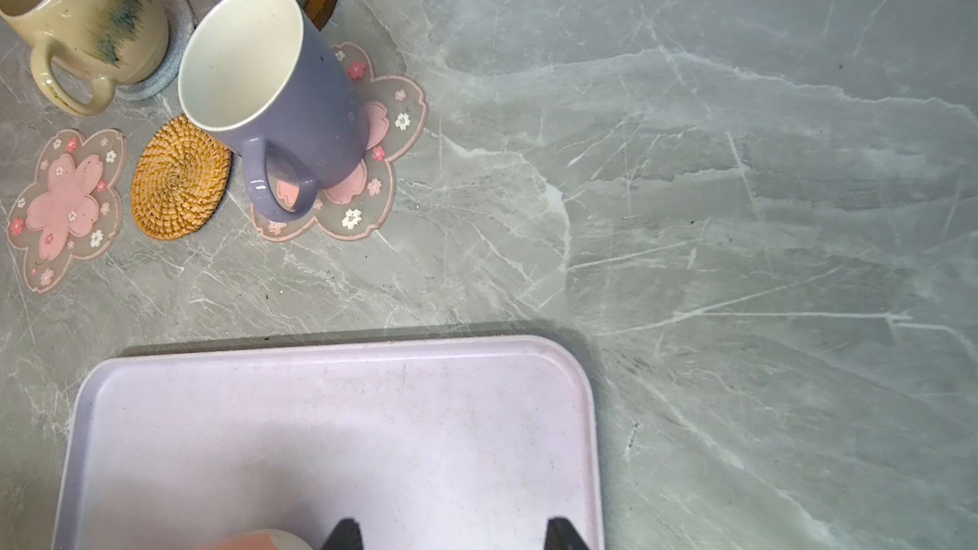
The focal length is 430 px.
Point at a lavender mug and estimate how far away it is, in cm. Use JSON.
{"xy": [256, 40], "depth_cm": 27.4}
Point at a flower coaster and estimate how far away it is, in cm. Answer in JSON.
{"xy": [65, 218], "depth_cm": 39.8}
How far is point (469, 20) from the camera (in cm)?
30.9
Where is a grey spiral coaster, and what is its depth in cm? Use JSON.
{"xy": [141, 90], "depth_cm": 39.7}
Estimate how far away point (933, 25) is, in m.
0.221
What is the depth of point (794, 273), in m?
0.217
